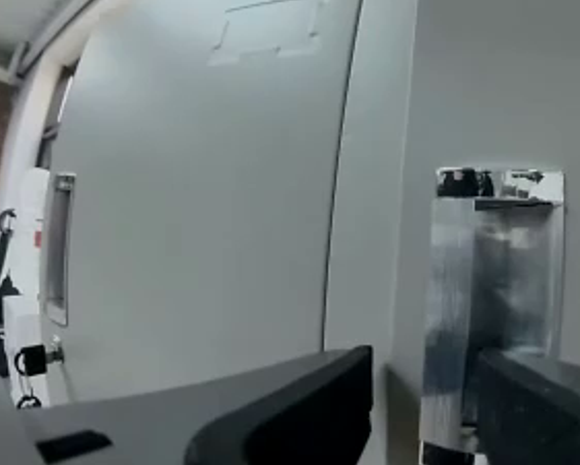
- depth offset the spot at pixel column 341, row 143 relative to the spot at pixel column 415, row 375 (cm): 2.4
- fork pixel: Not found.
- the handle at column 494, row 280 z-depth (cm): 8.3
